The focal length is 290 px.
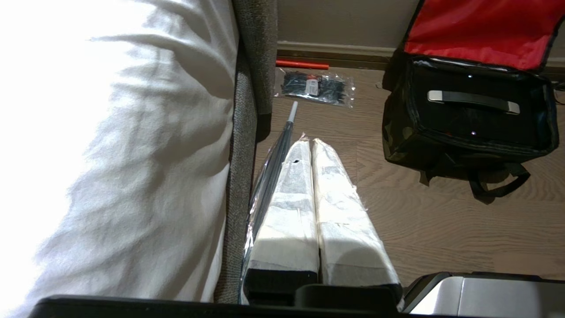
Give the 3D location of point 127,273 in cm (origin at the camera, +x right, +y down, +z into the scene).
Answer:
(-8.9, 6.3, 16.6)

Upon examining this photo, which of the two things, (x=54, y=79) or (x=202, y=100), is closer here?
(x=54, y=79)

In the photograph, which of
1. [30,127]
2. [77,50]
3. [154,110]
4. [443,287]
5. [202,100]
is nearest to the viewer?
[30,127]

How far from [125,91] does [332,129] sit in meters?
0.669

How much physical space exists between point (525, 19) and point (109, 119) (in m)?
0.841

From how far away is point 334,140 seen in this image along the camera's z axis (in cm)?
78.9

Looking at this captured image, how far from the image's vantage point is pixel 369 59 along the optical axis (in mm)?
828

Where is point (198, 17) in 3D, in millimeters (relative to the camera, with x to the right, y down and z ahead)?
(-76, -138, 262)

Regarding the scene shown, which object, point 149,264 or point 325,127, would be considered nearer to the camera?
point 149,264

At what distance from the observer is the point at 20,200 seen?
0.135 m

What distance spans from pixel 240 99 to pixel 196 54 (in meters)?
0.214

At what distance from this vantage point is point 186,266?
8.96 inches

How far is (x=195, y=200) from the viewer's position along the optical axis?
0.871 ft

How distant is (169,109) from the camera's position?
0.706ft

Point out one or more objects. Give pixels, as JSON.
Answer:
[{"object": "clear folded umbrella", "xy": [269, 176]}]

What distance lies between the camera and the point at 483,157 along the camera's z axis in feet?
2.050

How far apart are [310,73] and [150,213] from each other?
2.500ft

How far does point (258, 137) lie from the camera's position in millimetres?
796
